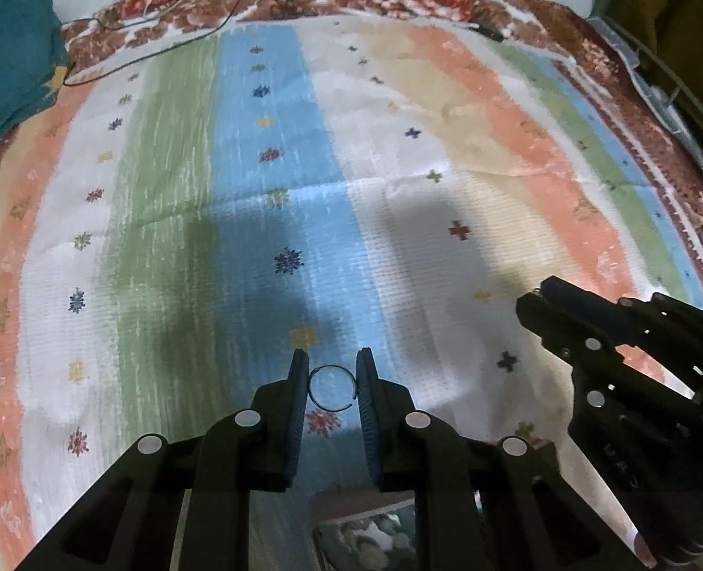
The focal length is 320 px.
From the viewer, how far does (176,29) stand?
37.9 centimetres

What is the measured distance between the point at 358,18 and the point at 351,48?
0.144 meters

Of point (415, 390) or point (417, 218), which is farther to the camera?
point (417, 218)

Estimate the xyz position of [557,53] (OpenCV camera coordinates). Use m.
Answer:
(0.552, -0.598, 0.537)

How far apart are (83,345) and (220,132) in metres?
0.239

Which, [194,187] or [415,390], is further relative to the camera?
[194,187]

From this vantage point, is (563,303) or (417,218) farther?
(417,218)

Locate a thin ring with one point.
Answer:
[333, 389]

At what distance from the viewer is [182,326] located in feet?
0.663

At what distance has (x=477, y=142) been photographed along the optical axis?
1.006 feet

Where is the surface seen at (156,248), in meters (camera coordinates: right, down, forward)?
(-0.157, -0.030, 0.223)

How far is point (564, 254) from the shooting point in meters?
0.265

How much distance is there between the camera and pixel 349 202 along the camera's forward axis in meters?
0.257

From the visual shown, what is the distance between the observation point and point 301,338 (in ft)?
0.697

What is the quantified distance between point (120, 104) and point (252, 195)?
0.904 feet

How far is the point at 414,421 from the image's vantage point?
0.078 metres

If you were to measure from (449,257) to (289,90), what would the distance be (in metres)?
0.259

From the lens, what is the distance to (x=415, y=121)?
0.308 meters
